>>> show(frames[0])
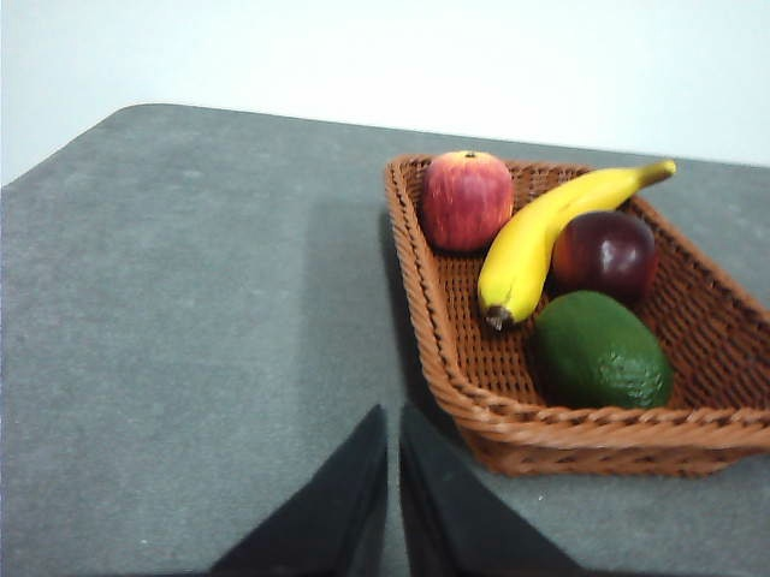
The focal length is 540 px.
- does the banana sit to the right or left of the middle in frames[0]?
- Right
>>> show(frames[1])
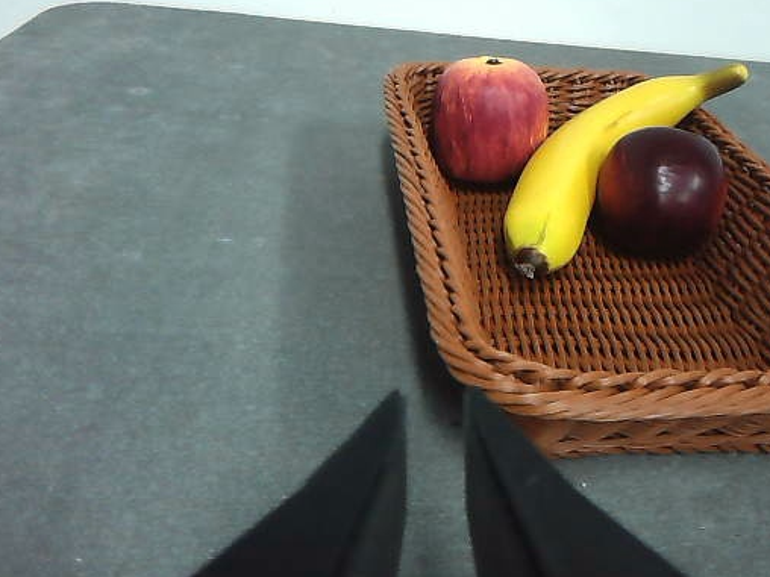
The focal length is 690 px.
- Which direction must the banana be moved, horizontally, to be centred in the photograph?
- Left
